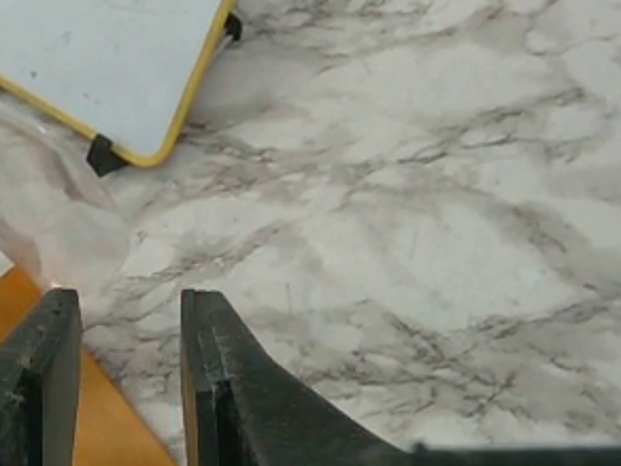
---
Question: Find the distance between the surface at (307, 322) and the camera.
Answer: 20.4 inches.

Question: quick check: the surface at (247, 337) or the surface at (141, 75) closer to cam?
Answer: The surface at (247, 337).

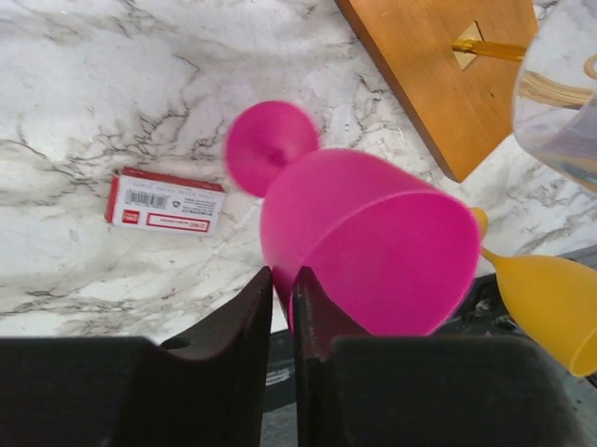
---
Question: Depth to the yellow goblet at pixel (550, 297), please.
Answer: 11.6 inches.

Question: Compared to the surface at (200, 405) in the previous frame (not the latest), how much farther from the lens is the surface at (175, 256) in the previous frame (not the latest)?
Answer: 17.7 inches.

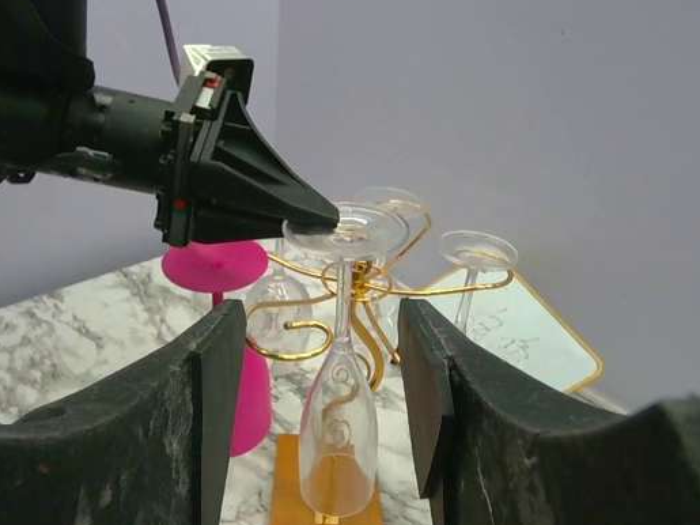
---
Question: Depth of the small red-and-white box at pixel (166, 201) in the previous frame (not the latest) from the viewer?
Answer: 9.7 inches.

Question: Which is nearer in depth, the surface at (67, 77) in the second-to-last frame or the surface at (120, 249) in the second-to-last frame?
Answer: The surface at (67, 77) in the second-to-last frame.

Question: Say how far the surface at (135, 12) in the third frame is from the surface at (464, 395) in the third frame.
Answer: 36.7 inches.

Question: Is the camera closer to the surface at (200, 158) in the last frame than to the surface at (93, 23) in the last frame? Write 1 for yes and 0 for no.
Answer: 1

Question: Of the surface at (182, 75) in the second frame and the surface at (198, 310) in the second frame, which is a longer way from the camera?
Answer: The surface at (198, 310) in the second frame.

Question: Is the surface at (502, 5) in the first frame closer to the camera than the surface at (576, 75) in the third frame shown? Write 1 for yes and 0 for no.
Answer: 1

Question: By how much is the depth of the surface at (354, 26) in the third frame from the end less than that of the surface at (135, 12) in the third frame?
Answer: 8.5 inches.

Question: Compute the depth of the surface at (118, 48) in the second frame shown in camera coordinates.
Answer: 8.1 inches.

